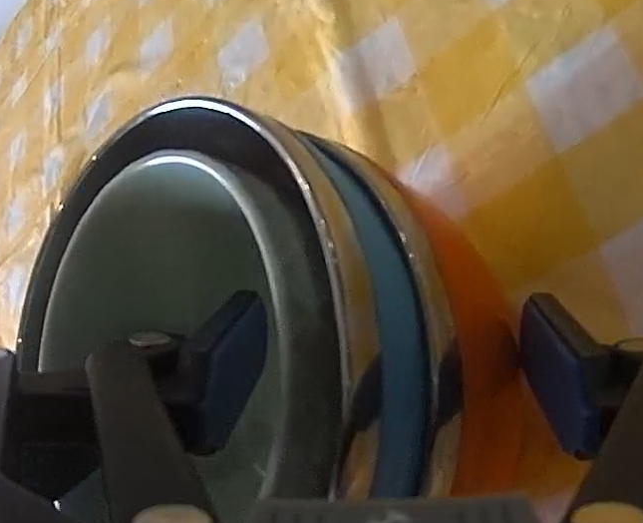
Give the depth of the surface at [584, 53] relative to the camera. (Unit: mm)
190 millimeters.
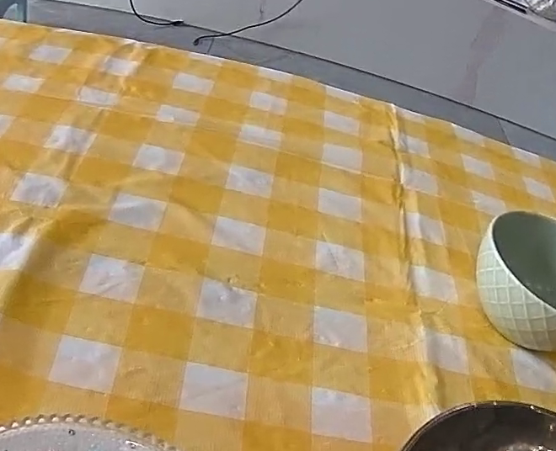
Give the depth of the surface at [391, 344] relative to the camera. (Unit: mm)
333 millimeters.
